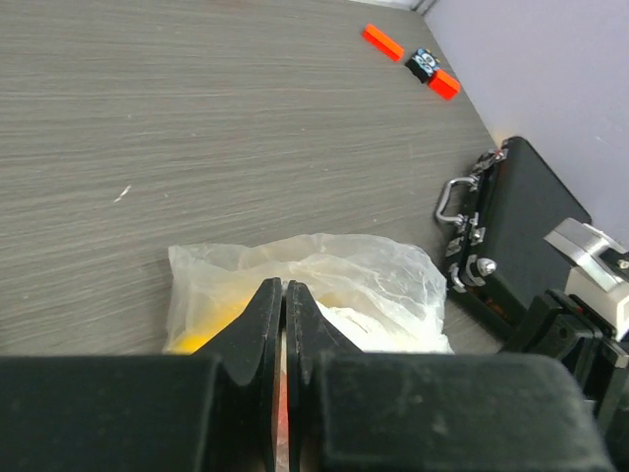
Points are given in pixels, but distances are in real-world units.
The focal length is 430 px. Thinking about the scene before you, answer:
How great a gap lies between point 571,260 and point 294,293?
0.24m

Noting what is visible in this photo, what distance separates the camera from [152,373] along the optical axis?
3.2 centimetres

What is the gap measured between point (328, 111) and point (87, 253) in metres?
0.38

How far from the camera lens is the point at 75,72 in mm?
430

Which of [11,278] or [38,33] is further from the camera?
[38,33]

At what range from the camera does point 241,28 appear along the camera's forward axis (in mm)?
589

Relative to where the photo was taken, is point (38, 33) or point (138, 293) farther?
point (38, 33)

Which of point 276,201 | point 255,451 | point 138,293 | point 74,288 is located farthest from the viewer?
point 276,201

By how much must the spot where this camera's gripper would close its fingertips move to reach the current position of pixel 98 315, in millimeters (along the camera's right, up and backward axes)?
(-170, -48, -198)

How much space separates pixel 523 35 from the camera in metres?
0.77

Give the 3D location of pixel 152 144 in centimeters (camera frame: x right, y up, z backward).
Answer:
(-17.2, 9.8, -44.2)

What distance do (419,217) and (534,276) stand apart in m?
0.16

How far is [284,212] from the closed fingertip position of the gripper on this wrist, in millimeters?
349

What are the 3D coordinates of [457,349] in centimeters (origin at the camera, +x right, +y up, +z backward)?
(17.8, -14.2, -54.0)

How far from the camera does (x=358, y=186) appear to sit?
574 mm

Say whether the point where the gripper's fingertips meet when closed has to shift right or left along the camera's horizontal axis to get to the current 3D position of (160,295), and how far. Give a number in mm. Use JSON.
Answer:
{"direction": "left", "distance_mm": 129}

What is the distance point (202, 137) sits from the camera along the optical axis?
47.8 centimetres

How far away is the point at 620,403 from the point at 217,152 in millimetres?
423

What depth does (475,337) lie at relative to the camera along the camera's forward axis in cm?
56.4

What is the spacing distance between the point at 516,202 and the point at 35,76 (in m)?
0.59

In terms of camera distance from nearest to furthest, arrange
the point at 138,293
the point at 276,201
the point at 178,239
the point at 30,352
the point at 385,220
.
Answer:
the point at 30,352 → the point at 138,293 → the point at 178,239 → the point at 276,201 → the point at 385,220

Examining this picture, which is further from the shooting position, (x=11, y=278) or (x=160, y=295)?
(x=160, y=295)

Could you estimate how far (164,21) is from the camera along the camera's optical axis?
20.54 inches

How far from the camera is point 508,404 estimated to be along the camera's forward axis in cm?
3.2

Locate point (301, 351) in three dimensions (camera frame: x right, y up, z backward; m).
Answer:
(-0.003, -0.022, -0.083)

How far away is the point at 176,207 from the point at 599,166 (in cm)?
67.3

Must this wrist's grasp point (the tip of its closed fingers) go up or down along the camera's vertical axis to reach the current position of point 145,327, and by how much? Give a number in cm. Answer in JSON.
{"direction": "down", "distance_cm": 6.2}
